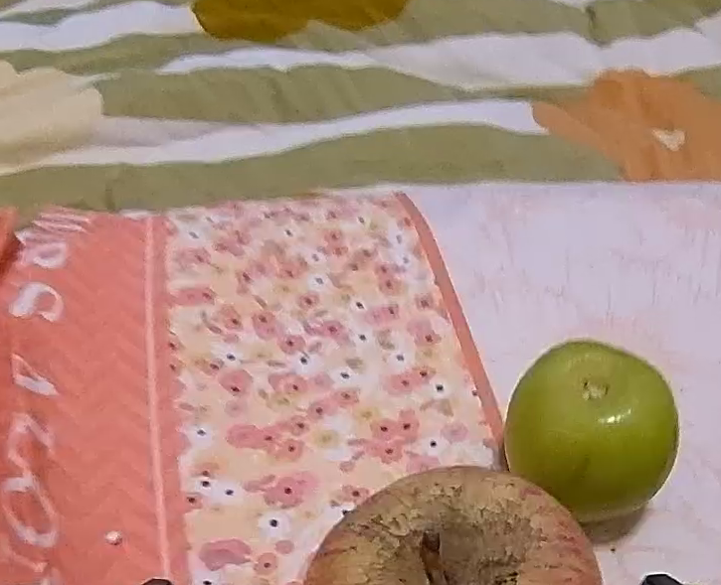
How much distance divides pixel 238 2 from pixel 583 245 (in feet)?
2.211

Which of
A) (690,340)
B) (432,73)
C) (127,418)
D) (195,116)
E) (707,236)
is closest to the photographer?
(127,418)

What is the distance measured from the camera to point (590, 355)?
8.20 inches

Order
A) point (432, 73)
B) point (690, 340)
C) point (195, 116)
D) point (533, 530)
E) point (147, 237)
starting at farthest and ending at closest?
point (432, 73), point (195, 116), point (147, 237), point (690, 340), point (533, 530)

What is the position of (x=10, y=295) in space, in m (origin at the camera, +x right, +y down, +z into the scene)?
(-0.131, -0.003, 0.257)

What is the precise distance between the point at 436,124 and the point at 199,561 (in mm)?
555

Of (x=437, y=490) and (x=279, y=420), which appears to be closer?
(x=437, y=490)

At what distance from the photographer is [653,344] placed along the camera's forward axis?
0.275 m

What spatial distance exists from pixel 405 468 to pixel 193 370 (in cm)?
8.2

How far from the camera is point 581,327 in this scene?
279mm

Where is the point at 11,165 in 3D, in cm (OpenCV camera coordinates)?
(-33.4, -13.3, 65.5)

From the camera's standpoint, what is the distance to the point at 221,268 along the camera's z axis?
28.9cm

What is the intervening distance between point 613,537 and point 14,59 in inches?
31.95

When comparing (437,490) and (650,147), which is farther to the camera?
(650,147)

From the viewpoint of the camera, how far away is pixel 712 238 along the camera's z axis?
326mm

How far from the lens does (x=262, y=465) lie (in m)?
0.230

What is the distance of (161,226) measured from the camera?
30.9cm

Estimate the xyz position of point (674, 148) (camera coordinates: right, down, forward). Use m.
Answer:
(0.319, -0.159, 0.712)

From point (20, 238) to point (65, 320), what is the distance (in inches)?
2.47

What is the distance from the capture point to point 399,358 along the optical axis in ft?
0.869

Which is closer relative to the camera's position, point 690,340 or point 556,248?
point 690,340

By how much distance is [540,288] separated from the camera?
293mm

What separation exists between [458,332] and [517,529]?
0.425 ft
